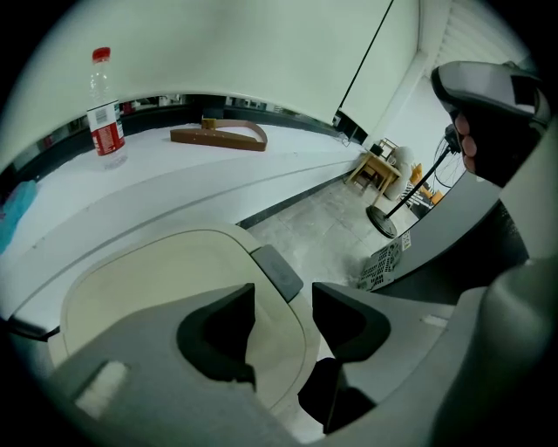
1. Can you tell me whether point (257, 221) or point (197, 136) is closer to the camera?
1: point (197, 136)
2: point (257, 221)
1
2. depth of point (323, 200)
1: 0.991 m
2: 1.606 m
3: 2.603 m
1
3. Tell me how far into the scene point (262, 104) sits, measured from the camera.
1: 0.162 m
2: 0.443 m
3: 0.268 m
2
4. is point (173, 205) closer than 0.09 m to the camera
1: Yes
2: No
2
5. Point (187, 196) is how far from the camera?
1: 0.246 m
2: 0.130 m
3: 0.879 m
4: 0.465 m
1
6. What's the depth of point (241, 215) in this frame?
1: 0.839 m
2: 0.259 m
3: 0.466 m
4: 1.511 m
3
